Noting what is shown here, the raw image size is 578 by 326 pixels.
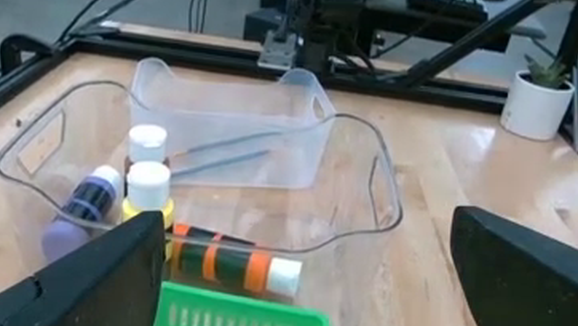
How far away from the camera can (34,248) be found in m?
0.365

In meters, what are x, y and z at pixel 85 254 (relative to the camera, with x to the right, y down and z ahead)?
(-0.033, 0.015, 0.082)

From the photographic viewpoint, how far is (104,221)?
409mm

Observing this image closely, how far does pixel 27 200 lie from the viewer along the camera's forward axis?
33.4 cm

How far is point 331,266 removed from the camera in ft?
1.144

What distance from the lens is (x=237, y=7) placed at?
3.789m

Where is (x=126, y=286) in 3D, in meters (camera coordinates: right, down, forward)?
(-0.027, 0.020, 0.084)

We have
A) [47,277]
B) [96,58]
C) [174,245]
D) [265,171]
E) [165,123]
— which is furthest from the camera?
[96,58]

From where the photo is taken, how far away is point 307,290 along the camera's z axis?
0.377 metres

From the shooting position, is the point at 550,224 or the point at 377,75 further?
the point at 377,75

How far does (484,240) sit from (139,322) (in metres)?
0.063

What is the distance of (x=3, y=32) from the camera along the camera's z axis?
3225 mm

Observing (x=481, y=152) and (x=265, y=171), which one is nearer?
(x=265, y=171)

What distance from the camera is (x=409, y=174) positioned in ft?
1.930

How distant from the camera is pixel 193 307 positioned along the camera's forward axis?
1.005 feet

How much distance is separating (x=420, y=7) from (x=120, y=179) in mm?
801

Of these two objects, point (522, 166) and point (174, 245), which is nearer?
point (174, 245)

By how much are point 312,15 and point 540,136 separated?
0.356 meters

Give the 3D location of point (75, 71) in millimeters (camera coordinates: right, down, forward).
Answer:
(-302, -130, 707)

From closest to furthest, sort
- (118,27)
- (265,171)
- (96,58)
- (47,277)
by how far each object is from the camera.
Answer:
(47,277) < (265,171) < (96,58) < (118,27)

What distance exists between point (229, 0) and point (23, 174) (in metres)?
3.821

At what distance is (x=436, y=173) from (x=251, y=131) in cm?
23.9

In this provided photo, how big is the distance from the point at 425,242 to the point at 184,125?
24.3 cm
